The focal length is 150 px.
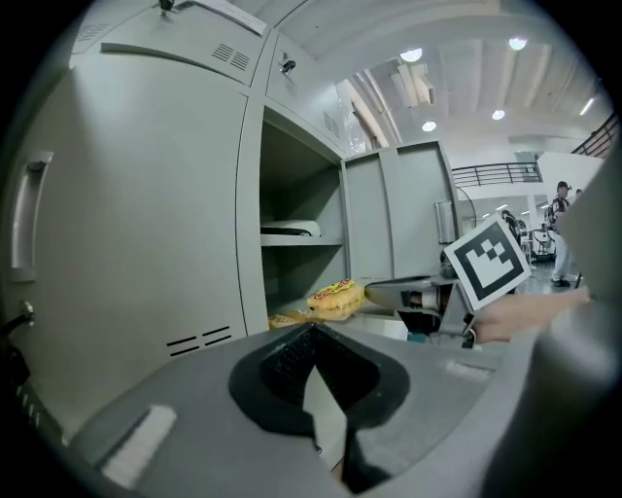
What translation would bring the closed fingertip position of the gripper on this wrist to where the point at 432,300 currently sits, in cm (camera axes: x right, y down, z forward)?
(12.6, 0.2, 2.3)

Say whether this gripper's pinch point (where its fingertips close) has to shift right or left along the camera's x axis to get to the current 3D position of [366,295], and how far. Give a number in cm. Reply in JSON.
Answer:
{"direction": "right", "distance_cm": 7.0}

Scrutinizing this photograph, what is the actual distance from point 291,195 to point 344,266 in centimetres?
34.5

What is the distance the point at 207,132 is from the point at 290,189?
0.45 m

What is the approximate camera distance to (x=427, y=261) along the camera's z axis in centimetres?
27.4

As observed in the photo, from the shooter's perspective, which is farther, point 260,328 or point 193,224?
point 260,328

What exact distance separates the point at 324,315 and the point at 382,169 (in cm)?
34.2

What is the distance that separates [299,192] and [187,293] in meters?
0.49

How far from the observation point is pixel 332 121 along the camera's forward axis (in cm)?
33.4

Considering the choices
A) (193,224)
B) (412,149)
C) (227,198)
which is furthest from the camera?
(412,149)

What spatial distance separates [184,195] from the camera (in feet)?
0.35

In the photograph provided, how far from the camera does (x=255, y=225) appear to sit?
168mm

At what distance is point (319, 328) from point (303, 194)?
490mm

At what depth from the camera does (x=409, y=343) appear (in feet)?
0.20

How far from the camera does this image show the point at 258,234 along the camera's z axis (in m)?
0.17

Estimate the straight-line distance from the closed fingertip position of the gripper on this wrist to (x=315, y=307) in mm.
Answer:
80

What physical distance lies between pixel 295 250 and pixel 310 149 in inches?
14.13

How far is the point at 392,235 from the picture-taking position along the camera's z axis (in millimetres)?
306

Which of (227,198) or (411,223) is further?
(411,223)

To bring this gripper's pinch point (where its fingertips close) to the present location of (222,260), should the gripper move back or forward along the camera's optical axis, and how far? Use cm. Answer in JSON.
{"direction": "forward", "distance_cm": 2.7}

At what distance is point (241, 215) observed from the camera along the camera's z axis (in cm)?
15.5

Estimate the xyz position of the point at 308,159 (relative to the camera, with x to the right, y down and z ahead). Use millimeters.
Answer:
(-11, -236, 340)

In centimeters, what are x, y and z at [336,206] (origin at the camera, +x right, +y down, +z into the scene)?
(7.0, -13.0, 41.7)

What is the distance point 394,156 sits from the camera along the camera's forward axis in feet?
0.94

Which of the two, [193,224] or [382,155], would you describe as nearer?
[193,224]

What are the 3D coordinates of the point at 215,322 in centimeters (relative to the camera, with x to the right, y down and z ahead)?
(-9.9, 7.3, 12.4)

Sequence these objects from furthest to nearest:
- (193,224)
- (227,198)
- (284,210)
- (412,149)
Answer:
(284,210) > (412,149) > (227,198) > (193,224)
